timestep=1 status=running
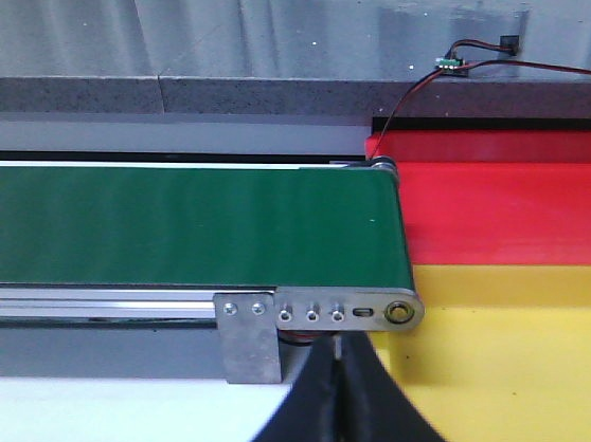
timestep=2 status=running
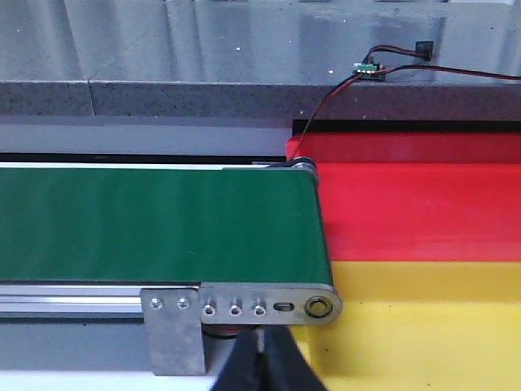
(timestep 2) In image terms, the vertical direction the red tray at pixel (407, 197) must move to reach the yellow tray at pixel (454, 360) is down.
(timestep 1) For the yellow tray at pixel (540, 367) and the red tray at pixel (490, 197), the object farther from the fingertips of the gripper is the red tray.
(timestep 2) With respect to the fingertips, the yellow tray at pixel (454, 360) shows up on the right side of the frame.
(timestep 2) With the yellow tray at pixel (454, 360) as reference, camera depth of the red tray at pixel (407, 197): farther.
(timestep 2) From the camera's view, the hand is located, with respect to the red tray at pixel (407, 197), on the left.
